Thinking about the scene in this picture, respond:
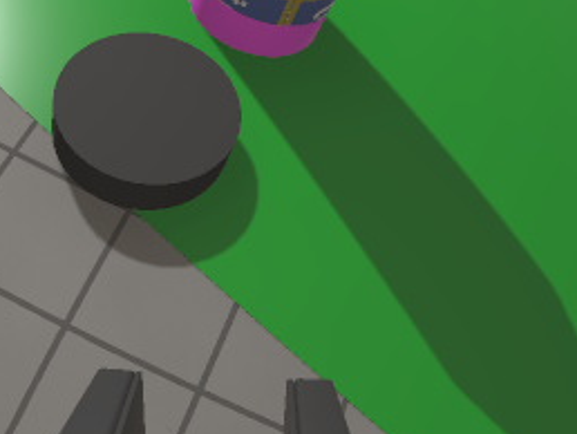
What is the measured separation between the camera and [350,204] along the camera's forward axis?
0.189 metres

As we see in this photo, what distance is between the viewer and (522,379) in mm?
181

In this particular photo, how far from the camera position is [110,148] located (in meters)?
0.155

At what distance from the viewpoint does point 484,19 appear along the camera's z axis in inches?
10.25

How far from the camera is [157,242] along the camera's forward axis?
16.3cm

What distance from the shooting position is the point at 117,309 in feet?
0.497

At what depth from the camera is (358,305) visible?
174mm

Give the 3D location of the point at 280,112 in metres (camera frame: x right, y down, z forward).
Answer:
(-0.002, -0.032, 0.196)

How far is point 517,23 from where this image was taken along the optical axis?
0.269 metres

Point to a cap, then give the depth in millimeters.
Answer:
(144,119), 162 millimeters

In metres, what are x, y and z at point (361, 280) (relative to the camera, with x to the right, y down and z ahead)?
(0.020, 0.018, 0.178)
